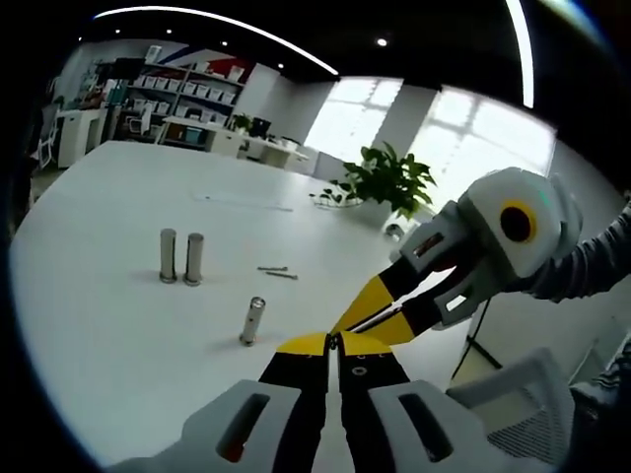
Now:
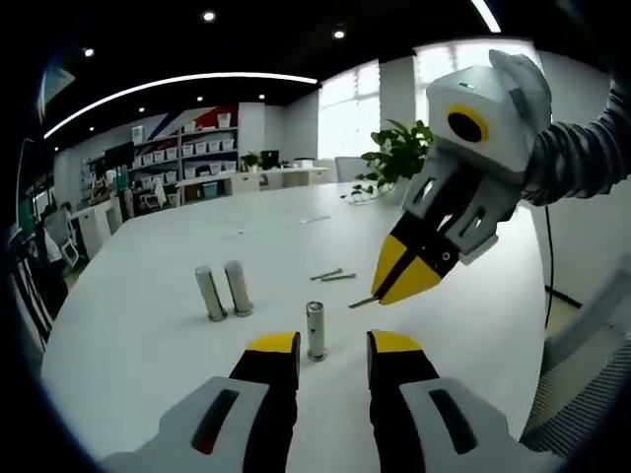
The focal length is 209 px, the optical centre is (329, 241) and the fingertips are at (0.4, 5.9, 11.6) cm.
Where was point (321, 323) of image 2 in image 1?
[260, 316]
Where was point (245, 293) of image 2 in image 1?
[198, 264]
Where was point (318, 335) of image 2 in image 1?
[254, 325]
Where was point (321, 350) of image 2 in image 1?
[252, 337]
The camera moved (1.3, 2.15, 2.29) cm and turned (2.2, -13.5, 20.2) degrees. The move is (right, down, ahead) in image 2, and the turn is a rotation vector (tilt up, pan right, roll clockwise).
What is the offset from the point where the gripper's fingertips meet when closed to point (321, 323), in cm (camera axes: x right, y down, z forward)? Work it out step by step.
Match in image 1: (260, 316)
Lens distortion: too large to triangulate
Depth by eye ≈ 15.4 cm
Right of the camera ≈ -0.6 cm
Down from the camera ≈ 6.4 cm
Offset = (right, down, depth) − fingertips = (-0.6, 6.4, 15.4) − (0.4, 5.9, 11.6) = (-1.0, 0.5, 3.8) cm
Between the fingers? no
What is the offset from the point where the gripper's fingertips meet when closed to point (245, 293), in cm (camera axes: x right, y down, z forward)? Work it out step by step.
Match in image 1: (198, 264)
Lens distortion: too large to triangulate
Depth by eye ≈ 21.5 cm
Right of the camera ≈ -9.4 cm
Down from the camera ≈ 5.8 cm
Offset = (right, down, depth) − fingertips = (-9.4, 5.8, 21.5) − (0.4, 5.9, 11.6) = (-9.8, -0.1, 9.9) cm
Between the fingers? no
